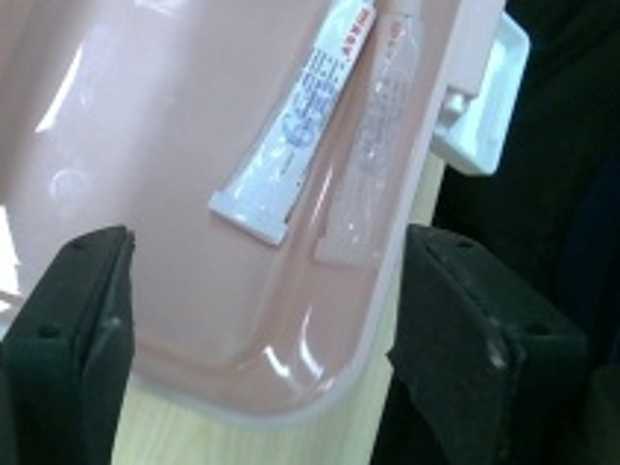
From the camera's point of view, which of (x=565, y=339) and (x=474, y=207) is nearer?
(x=565, y=339)

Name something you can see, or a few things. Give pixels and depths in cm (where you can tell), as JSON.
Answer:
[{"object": "white tube", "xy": [304, 104], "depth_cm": 27.2}, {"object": "white latch", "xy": [480, 89]}]

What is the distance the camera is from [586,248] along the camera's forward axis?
1.197 ft

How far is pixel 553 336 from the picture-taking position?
77 millimetres

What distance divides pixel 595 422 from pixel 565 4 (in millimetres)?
369

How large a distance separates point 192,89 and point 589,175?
0.735ft

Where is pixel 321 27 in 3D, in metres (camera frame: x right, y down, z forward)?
(0.004, -0.088, 0.281)

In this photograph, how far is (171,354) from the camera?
0.259m

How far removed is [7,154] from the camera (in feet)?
0.830

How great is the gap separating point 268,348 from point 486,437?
0.196m

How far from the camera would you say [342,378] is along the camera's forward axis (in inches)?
5.74

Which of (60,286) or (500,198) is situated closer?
(60,286)

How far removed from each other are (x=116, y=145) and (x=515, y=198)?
22.4cm

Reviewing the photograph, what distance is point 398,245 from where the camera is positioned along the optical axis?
0.151 m

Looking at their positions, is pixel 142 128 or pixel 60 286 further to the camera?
pixel 142 128

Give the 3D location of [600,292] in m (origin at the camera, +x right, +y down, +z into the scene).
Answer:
(0.146, 0.031, 0.354)

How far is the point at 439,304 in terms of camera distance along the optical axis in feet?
0.305

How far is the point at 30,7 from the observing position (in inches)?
10.37
